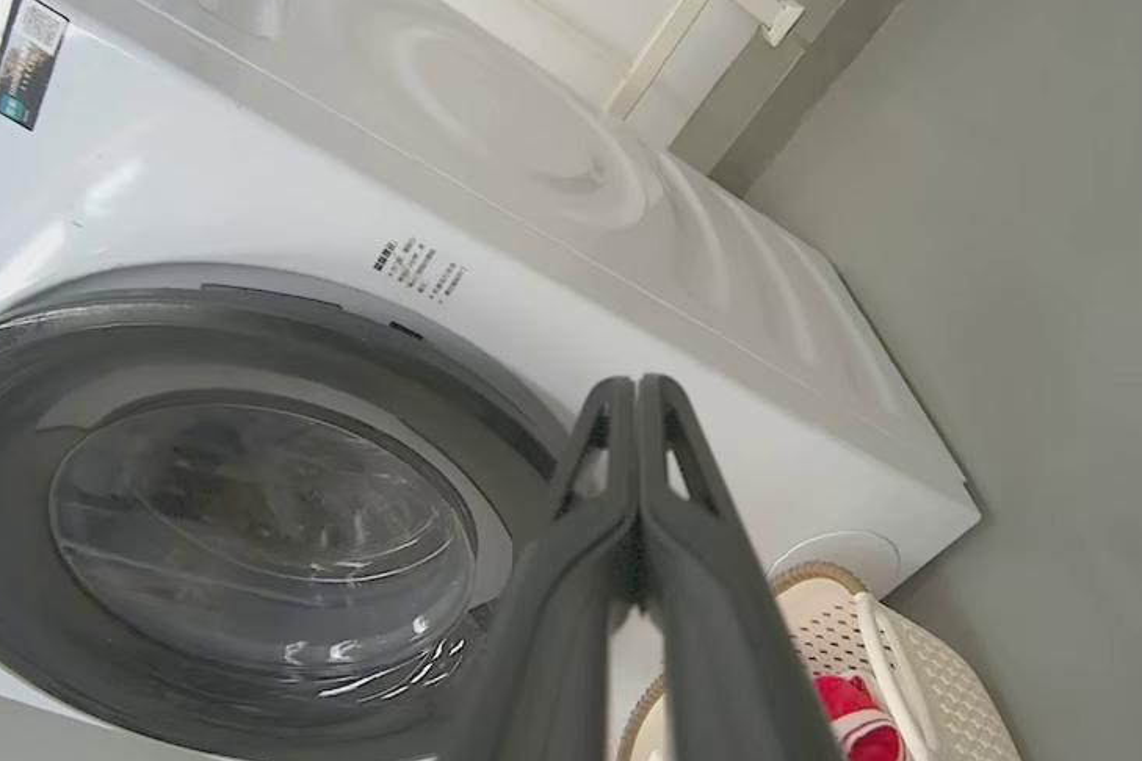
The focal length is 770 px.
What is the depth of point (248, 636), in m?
0.62
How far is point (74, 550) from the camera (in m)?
0.53
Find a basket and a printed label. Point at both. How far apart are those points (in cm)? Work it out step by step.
Basket: pixel (907, 677), depth ≈ 40.7 cm
Printed label: pixel (414, 265), depth ≈ 43.5 cm
Gap across the image ≈ 34.9 cm
Depth gap = 43.5 - 40.7 = 2.8 cm
Total distance = √(gap across the image² + depth gap²) = √(34.9² + 2.8²) = 35.0 cm
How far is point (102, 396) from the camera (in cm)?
44.3
